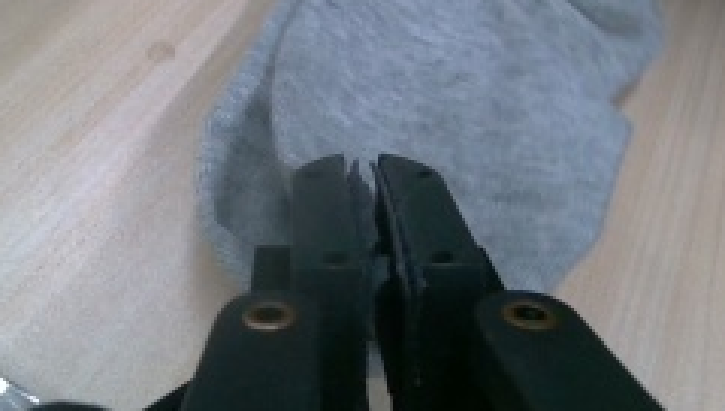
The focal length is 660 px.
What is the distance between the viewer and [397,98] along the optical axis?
4.95 inches

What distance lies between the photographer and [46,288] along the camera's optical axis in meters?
0.111

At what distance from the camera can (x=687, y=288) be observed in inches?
6.37

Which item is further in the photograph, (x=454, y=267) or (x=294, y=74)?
(x=294, y=74)

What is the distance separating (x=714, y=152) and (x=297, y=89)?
12.9 cm

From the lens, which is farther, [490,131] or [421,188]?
[490,131]

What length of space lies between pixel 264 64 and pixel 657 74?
124 mm

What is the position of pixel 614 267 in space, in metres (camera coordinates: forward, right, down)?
(0.157, 0.057, 0.014)

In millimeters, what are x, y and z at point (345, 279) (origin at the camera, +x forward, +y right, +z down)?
(73, -2, 8)

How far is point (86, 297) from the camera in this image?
0.370 feet

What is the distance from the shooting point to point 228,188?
0.111 meters

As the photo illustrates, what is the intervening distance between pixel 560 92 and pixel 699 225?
0.057 metres

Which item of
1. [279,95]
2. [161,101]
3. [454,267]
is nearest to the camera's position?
[454,267]

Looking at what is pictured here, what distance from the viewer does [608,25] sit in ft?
0.568

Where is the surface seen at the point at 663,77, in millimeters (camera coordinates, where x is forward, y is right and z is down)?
(194, 85, -37)

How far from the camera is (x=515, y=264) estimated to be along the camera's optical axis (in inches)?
4.90

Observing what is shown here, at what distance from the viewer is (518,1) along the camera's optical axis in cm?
16.0

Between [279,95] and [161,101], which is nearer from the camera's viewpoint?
[279,95]

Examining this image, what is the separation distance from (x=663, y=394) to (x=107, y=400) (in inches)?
4.39

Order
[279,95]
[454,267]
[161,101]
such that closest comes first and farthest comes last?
1. [454,267]
2. [279,95]
3. [161,101]

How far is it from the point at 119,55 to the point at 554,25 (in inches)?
4.07

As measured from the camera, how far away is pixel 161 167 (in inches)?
5.05

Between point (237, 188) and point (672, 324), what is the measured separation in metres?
0.105
